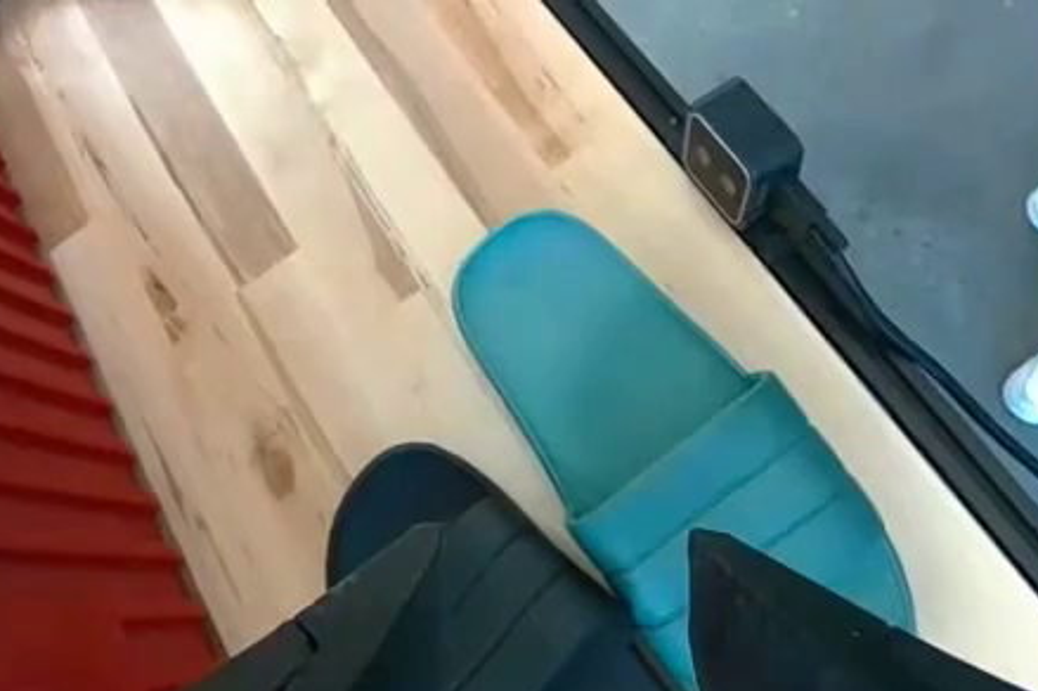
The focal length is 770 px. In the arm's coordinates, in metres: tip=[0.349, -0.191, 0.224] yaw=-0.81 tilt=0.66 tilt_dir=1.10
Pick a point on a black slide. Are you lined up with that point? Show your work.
Black slide: at (561, 651)
Where the gripper would land if lowered vertically: (673, 614)
Error right in the image ≈ -0.040 m
Error up in the image ≈ -0.014 m
Image right, in the arm's axes = (cos(yaw), sin(yaw)) = (cos(-0.81), sin(-0.81)) = (0.689, -0.724)
Image up, in the arm's axes = (-sin(yaw), cos(yaw)) = (0.724, 0.689)
Move = error right × image right + error up × image up = -0.040 × (0.689, -0.724) + (-0.014) × (0.724, 0.689) = (-0.038, 0.019) m
New position = tip + move = (0.349, -0.191) + (-0.038, 0.019) = (0.311, -0.172) m
Distance to move = √((-0.038)² + 0.019²) = 0.042 m
Lined up (within 0.02 m)? 0.042 ≥ 0.02, so no
